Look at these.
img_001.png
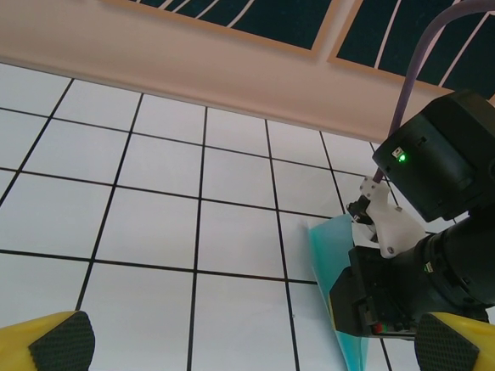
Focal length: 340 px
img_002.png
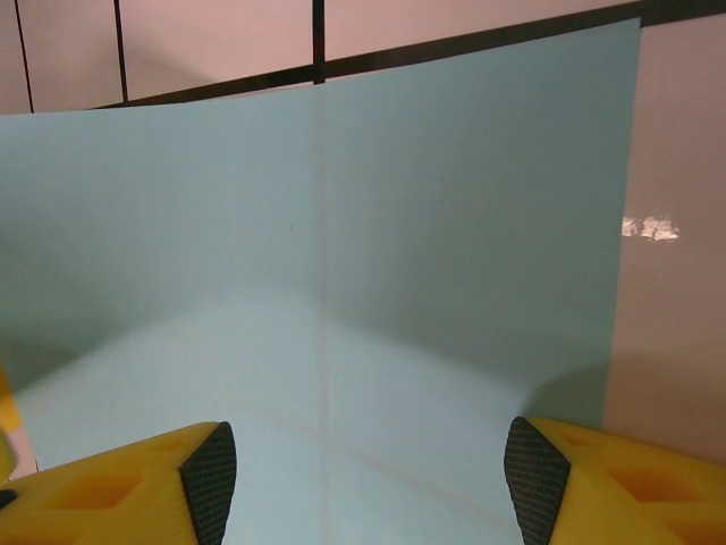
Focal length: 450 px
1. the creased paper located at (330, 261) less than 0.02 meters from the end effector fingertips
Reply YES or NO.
NO.
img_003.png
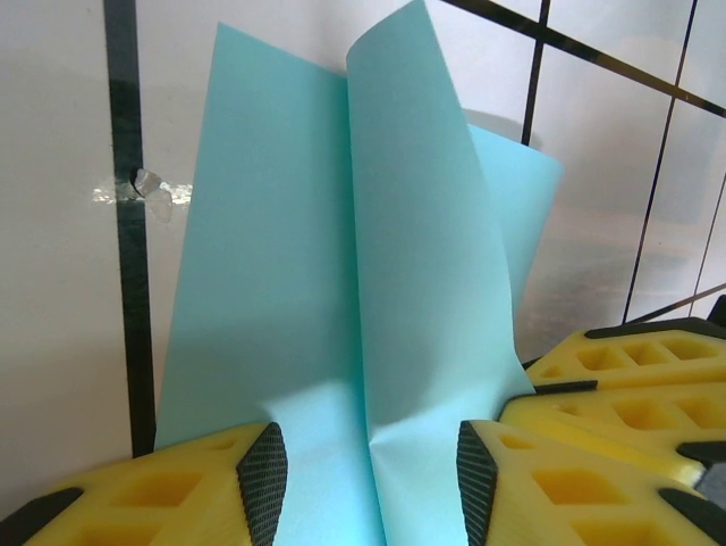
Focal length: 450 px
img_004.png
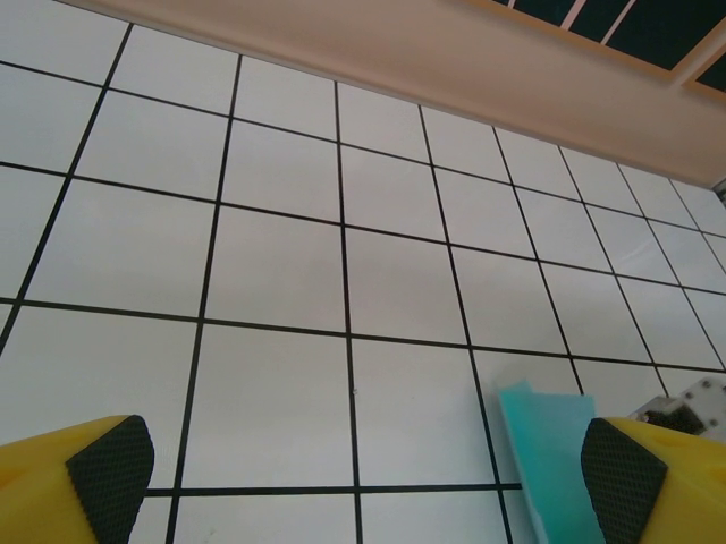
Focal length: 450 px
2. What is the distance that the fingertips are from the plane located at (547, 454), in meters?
About 0.276 meters from the plane located at (547, 454).
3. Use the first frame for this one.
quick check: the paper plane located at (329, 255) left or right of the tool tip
Confirmed: right.
